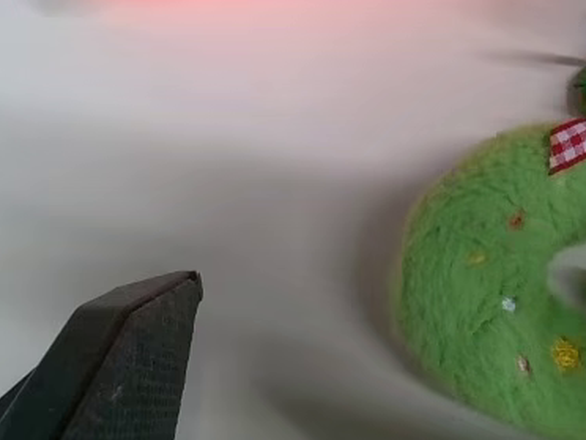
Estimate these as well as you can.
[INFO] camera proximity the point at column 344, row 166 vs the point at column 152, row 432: The point at column 152, row 432
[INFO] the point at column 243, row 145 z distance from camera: 14 centimeters
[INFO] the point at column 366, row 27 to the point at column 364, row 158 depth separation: 2 centimeters
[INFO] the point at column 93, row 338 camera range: 7 centimeters
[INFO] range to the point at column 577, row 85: 13 centimeters
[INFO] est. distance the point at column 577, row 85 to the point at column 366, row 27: 5 centimeters
